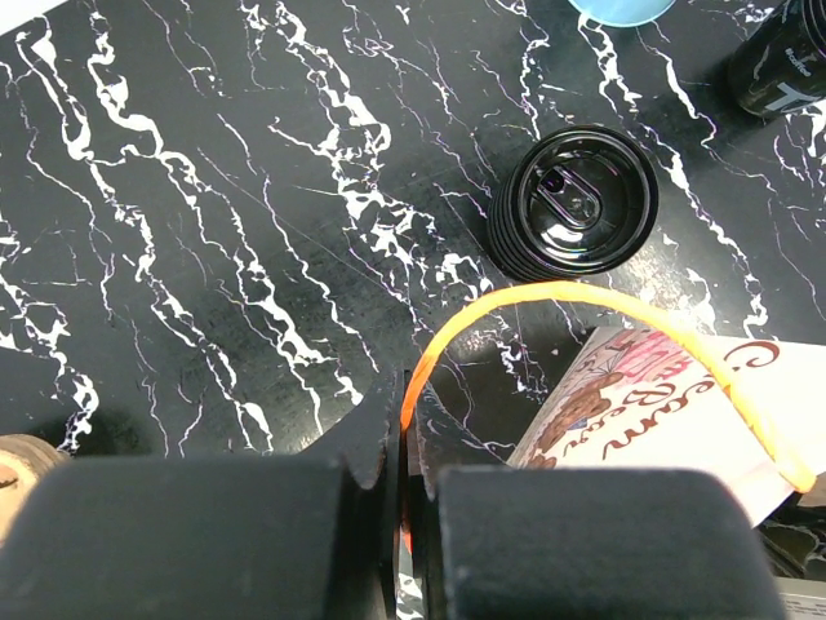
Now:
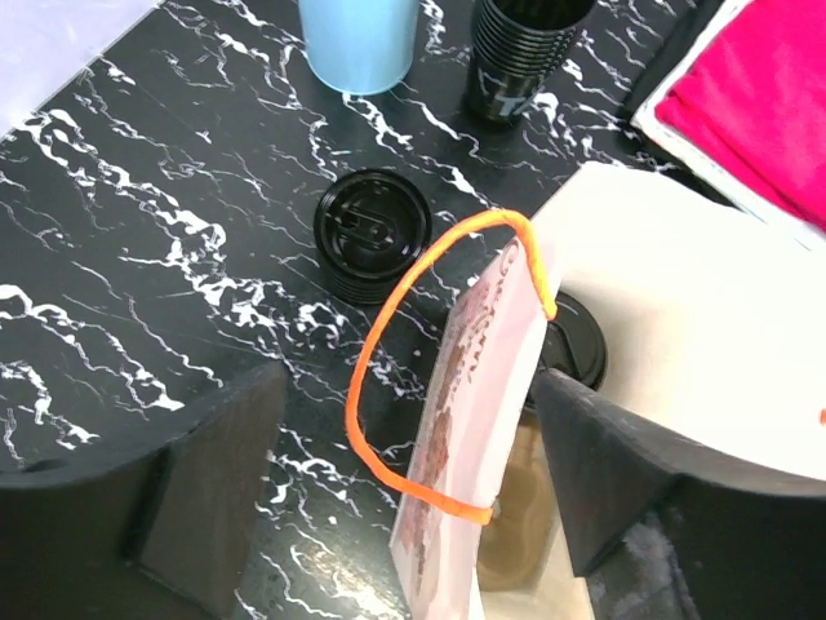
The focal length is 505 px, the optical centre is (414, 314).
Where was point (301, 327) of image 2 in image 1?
[439, 276]
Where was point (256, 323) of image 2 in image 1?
[392, 254]
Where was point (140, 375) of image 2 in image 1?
[252, 266]
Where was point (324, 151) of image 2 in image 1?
[534, 79]
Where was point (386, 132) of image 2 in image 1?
[613, 80]
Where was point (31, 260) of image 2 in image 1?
[175, 96]
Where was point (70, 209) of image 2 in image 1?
[230, 51]
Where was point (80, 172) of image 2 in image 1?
[254, 10]
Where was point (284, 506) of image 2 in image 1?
hidden
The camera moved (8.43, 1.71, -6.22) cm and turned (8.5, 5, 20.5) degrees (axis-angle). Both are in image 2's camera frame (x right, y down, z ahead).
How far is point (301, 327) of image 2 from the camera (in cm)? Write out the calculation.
In image 1: (439, 276)
Lens distortion: small
Corrected for the turn = (439, 276) rotated by (-8.5, -5, -20.5) degrees = (394, 351)
Shift in x = 394 − 301 = 93 px
Pixels from centre = 394 − 414 = -20 px
Depth = (focal length × move right − pixels from centre × move ahead) / shift = (505 × 8.43 − (-20) × (-6.22)) / 93 = (4257.15 − 124.4) / 93 = 4132.75 / 93 = 44.4 cm
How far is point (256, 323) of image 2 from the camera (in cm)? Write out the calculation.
In image 1: (392, 254)
Lens distortion: small
Corrected for the turn = (392, 254) rotated by (-8.5, -5, -20.5) degrees = (342, 347)
Shift in x = 342 − 256 = 86 px
Pixels from centre = 342 − 414 = -72 px
Depth = (focal length × move right − pixels from centre × move ahead) / shift = (505 × 8.43 − (-72) × (-6.22)) / 86 = (4257.15 − 447.84) / 86 = 3809.31 / 86 = 44.3 cm
